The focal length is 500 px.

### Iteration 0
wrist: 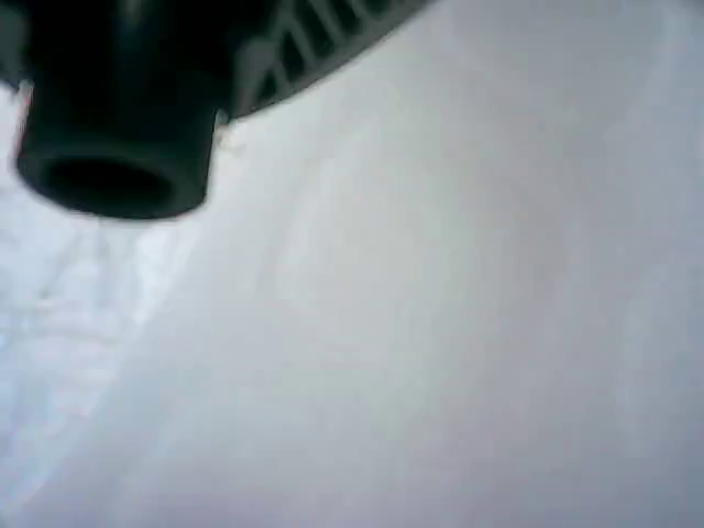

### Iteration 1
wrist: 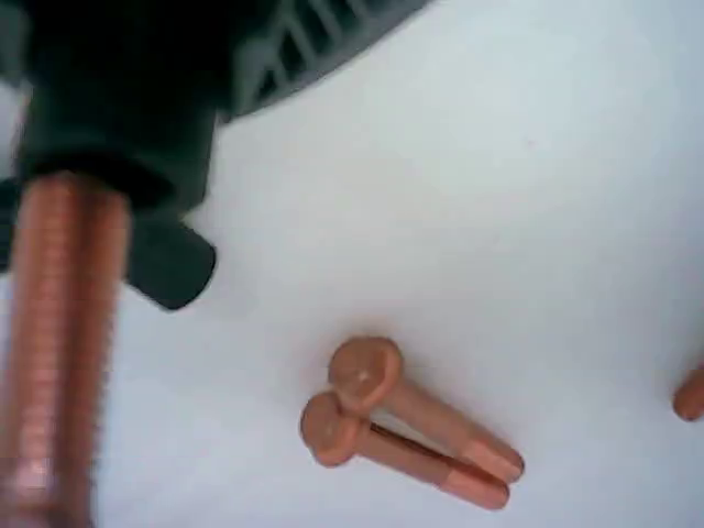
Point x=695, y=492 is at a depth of 18.3 centimeters.
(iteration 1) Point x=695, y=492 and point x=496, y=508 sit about 7.6 centimeters from each other.
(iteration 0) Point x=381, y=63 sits 18.6 centimeters from the camera.
